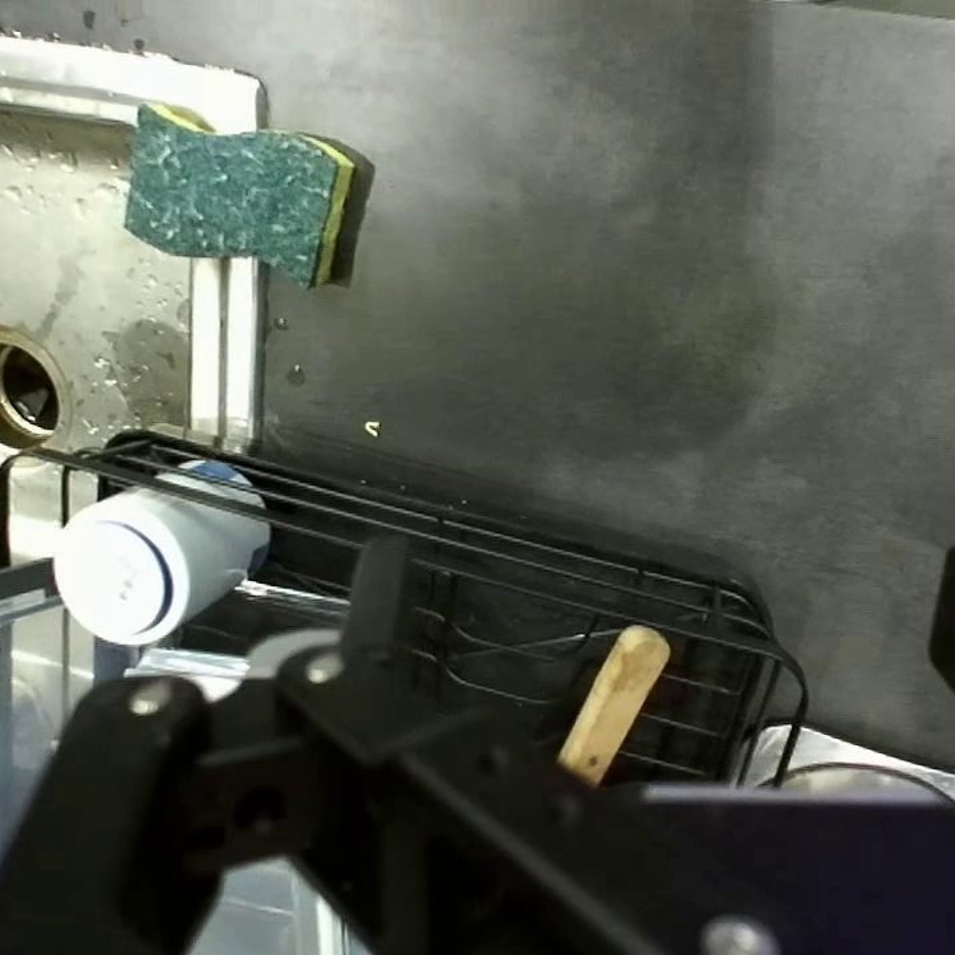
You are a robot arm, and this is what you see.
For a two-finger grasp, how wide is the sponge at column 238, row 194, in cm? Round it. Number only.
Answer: 6
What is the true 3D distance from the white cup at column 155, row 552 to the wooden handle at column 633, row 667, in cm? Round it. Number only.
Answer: 24
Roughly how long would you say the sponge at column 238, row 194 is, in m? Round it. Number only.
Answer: 0.11
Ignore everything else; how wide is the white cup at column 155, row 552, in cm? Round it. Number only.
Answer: 8
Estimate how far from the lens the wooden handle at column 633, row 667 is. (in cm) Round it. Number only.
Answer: 49
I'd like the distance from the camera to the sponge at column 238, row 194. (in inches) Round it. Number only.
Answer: 20
